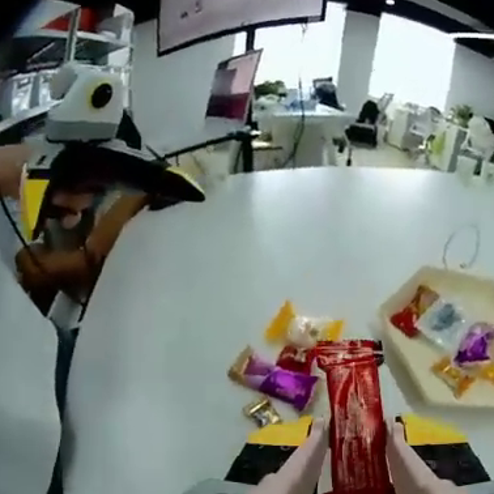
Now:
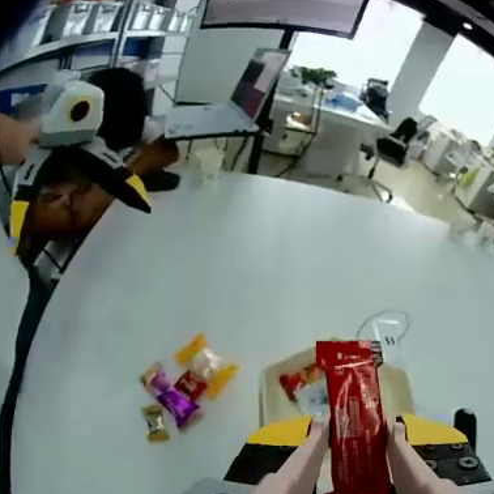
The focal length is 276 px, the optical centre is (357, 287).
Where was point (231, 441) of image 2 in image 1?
hidden
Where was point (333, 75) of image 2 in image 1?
[281, 84]
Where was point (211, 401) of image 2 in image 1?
hidden
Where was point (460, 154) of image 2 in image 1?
[423, 124]
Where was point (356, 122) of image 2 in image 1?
[320, 118]
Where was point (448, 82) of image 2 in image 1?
[389, 61]
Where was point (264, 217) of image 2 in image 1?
[292, 197]
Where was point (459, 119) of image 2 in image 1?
[410, 92]
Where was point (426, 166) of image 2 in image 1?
[394, 145]
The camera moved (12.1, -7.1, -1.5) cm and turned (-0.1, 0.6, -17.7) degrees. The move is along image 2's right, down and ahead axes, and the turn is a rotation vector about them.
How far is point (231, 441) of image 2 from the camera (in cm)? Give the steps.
Same point in image 1: hidden, so can't triangulate
Estimated depth: about 25.8 cm
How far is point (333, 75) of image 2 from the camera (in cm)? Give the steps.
Same point in image 1: (281, 84)
Lens distortion: too large to triangulate
Estimated depth: about 225.6 cm
